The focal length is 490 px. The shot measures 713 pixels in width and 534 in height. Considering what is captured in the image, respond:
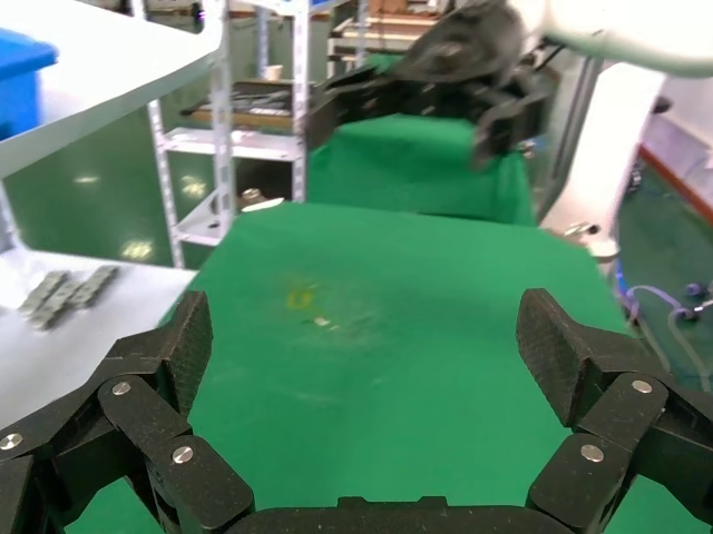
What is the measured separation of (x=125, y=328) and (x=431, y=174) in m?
0.80

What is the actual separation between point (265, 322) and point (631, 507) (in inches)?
16.59

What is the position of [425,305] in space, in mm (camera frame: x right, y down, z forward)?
(91, 52, 663)

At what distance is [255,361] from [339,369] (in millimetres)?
96

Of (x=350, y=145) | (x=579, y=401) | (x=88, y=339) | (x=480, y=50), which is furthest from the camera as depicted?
(x=350, y=145)

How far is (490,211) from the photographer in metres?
1.24

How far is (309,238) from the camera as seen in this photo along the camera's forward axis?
2.589 feet

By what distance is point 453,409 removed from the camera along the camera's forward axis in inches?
20.34

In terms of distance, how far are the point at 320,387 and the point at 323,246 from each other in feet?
0.97

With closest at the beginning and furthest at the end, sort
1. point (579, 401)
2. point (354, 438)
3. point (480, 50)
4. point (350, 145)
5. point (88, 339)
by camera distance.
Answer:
point (579, 401), point (480, 50), point (354, 438), point (88, 339), point (350, 145)

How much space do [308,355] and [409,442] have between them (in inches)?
6.11

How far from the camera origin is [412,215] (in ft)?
2.93

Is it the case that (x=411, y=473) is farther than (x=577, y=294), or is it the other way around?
(x=577, y=294)

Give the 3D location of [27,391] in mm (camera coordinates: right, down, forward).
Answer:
(-403, 152, 564)

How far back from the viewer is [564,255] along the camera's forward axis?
811 millimetres

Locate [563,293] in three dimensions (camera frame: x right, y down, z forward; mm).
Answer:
(297, 38, 718)

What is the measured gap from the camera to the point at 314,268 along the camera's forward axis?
716mm

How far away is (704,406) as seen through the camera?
0.340ft

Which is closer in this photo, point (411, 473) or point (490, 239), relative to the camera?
point (411, 473)

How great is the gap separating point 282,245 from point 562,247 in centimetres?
46.8

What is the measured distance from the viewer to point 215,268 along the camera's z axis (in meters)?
0.69

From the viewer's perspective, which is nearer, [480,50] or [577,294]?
[480,50]

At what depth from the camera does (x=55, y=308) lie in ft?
2.21
